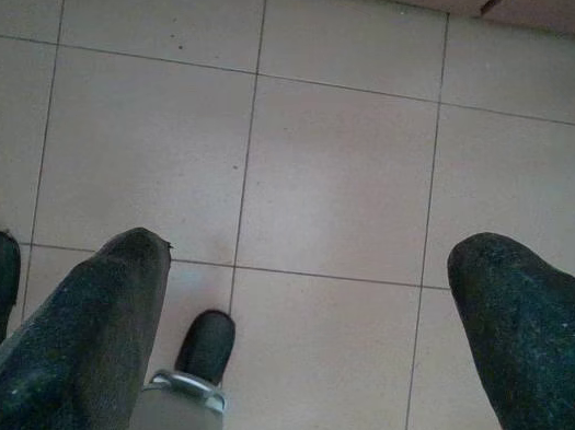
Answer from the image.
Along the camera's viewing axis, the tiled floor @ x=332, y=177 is 693 mm out.
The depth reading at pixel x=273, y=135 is 680 mm.
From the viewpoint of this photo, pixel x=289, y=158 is 682 mm away.
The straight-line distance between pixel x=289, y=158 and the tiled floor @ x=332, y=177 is 74 mm.
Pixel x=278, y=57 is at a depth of 685 mm.
